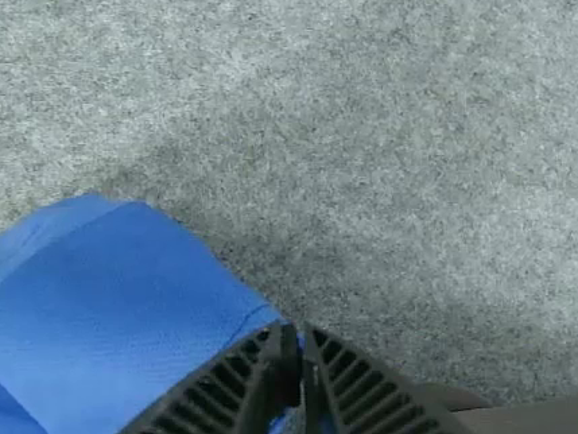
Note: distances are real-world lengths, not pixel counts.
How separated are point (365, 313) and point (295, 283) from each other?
0.036 metres

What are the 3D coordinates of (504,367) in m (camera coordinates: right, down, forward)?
(0.102, 0.071, 0.283)

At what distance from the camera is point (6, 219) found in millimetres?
289

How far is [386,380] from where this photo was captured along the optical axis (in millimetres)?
107

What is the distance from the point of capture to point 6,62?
30.0 cm

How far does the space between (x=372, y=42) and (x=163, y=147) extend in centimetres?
11.4

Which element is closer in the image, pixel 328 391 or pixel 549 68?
pixel 328 391

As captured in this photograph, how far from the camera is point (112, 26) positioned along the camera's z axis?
0.304 meters

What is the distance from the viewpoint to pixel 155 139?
0.295 meters

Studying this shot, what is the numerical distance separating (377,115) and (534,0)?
10.3 cm

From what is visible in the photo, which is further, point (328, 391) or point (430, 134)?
point (430, 134)

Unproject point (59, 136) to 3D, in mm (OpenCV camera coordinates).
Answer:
(-106, -37, 295)

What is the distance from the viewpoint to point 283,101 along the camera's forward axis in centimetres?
29.9

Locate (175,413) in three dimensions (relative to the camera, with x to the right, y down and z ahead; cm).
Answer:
(-1.8, 3.2, 10.0)

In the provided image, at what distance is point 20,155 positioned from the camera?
293 millimetres

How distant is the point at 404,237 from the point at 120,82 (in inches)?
6.07

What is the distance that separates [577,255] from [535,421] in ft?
0.285

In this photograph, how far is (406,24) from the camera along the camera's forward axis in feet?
1.003

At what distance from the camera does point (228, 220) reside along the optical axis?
290 millimetres

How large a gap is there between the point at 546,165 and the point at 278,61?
0.465 ft

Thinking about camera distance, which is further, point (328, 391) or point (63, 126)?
point (63, 126)
